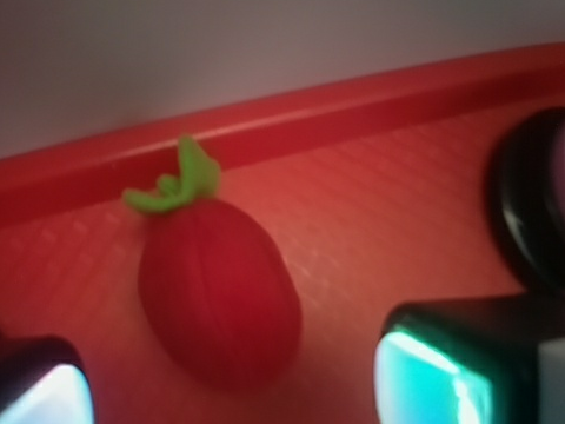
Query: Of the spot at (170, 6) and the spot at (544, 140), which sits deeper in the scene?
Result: the spot at (544, 140)
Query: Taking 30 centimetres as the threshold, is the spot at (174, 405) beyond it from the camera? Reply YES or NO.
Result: NO
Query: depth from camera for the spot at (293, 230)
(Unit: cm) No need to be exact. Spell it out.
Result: fourteen centimetres
